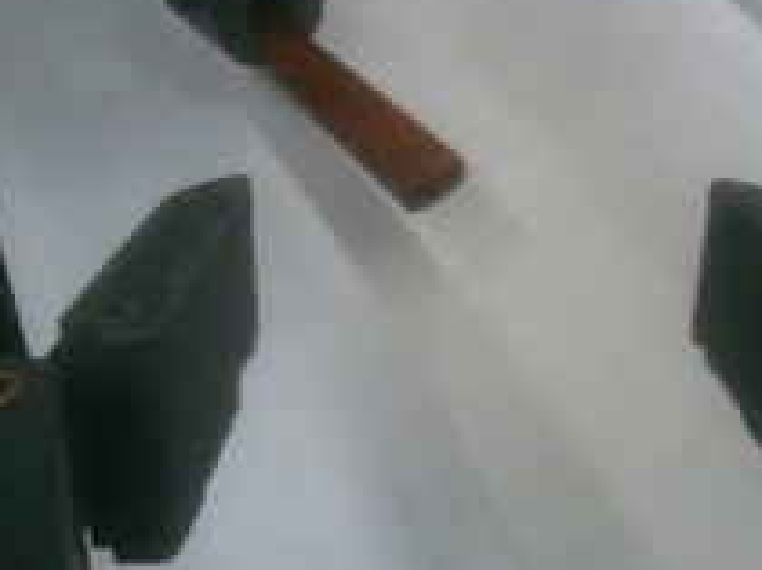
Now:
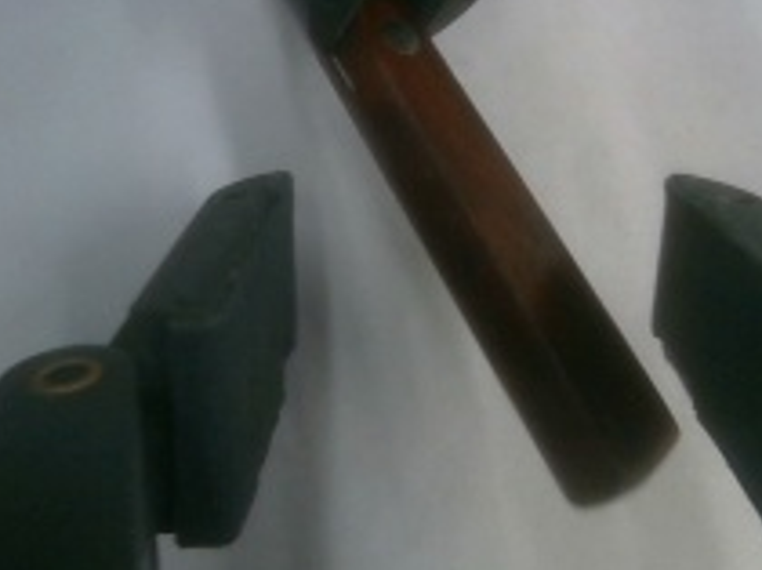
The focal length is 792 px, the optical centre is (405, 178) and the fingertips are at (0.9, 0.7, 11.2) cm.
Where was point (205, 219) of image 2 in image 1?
[149, 227]
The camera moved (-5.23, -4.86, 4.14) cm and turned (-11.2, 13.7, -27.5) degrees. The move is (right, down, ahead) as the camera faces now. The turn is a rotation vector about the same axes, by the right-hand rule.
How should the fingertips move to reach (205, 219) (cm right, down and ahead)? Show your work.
In image 1: (149, 227)
Lens distortion: small
With the camera's turn undone = (149, 227) rotated by (11.2, -13.7, 27.5) degrees = (-38, -118)
Shift in y = -118 − 219 = -337 px
Pixels from centre = -118 − 178 = -296 px
Depth = (focal length × move down − pixels from centre × move ahead) ÷ shift = (792 × (-4.86) − (-296) × 4.14) ÷ (-337) = (-3849.12 − (-1225.44)) ÷ (-337) = -2623.68 ÷ (-337) = 7.8 cm
Right of the camera = (x − centre x) × depth ÷ focal length = (205 − 405) × 7.8 ÷ 792 = -2.0 cm
Down from the camera = (y − centre y) × depth ÷ focal length = (219 − 178) × 7.8 ÷ 792 = 0.4 cm
From the fingertips = (right, down, depth) − fingertips = (-2.0, 0.4, 7.8) − (0.9, 0.7, 11.2) = (-2.9, -0.3, -3.4) cm
Is that point where the fingertips would close? maybe
